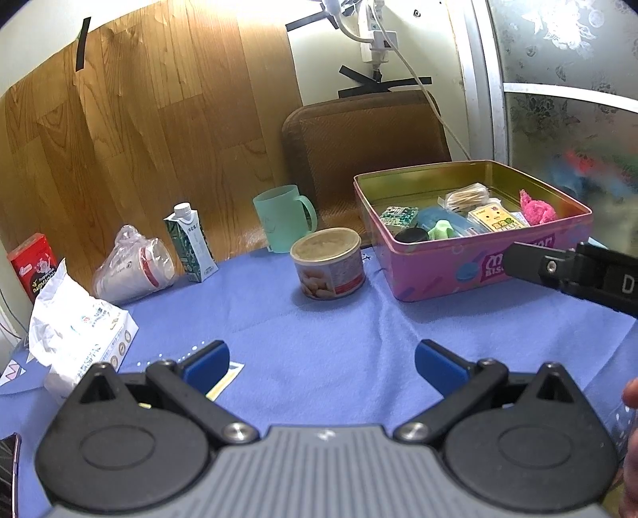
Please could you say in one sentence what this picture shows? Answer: It shows a black gripper in front of a blue-covered table with various household items on it.
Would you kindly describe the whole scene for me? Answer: A table covered with a blue cloth holds a tissue pack, a carton, a mug, a round lidded tub and a pink tin filled with small items. Behind it are a wood-patterned panel, a brown chair back and a frosted glass panel. Black gripper fingers with blue pads reach in from the bottom of the view.
am i right that the blue tablecloth at (319, 331) is further from camera than the beige lid at (327, 244)
Return JSON. Answer: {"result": false}
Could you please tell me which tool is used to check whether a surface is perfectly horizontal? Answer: A spirit level
Figure out whether the white tissue pack at (80, 331) or the small green-and-white drink carton at (190, 248) is nearer the camera. Return JSON. Answer: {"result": "white tissue pack"}
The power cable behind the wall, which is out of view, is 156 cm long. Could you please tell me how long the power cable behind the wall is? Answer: 156 cm
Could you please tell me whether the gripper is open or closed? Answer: It is open.
Relative to the camera, is the mint-green plastic mug at (285, 218) nearer than the open pink rectangular biscuit tin at (451, 271)? Return JSON. Answer: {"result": false}
Find the distance between the spot at (179, 281) and the camera. Measure in cm. Return JSON. Answer: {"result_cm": 47.0}
